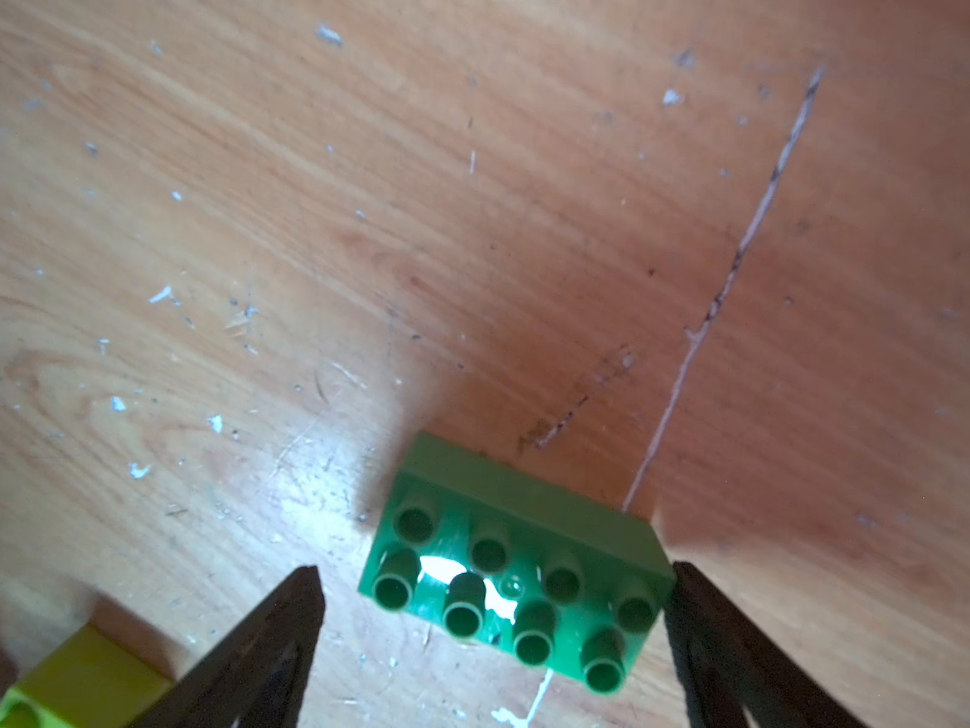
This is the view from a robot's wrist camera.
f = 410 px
Query: If the camera were pointing due south, would the dark green lego brick @ (541, 574) be west or east of the lego block @ (93, 686)?
Result: west
Query: If you packed items into a bag while scanning the picture left to right, would the lego block @ (93, 686) go in after the dark green lego brick @ (541, 574)?
Result: no
